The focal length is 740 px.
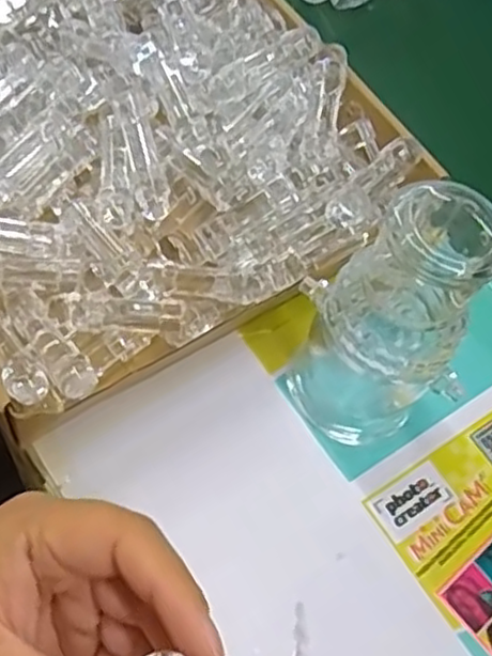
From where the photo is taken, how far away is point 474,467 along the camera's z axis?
0.46 meters

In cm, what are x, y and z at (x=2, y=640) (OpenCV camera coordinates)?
(-6.8, 8.8, 20.5)

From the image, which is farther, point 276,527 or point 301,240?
point 301,240

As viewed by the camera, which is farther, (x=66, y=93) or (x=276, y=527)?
(x=66, y=93)

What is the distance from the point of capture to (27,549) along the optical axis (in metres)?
0.21

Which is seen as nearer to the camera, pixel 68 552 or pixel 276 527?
pixel 68 552

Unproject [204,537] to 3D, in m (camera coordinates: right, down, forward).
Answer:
(-0.023, 0.118, 0.416)

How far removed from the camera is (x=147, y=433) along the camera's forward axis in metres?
0.44

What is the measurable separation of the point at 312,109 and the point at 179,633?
0.39 meters

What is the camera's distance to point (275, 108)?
0.48m

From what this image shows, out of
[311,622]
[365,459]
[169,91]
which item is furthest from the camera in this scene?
[169,91]

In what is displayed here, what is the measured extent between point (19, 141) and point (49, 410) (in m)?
0.18

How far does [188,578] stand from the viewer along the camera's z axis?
20.2cm

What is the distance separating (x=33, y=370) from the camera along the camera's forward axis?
0.39 metres

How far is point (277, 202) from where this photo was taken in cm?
46.3

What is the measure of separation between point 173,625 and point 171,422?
0.819ft

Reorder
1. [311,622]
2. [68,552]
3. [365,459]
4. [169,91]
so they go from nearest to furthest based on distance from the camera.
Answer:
[68,552] < [311,622] < [365,459] < [169,91]

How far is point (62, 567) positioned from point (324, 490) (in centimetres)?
23.2

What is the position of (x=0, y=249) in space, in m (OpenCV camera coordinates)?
(-0.147, -0.047, 0.437)

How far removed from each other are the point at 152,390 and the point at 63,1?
0.27 m

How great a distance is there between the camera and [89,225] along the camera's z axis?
1.542 ft

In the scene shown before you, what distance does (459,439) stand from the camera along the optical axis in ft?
1.52

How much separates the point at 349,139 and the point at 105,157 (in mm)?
167
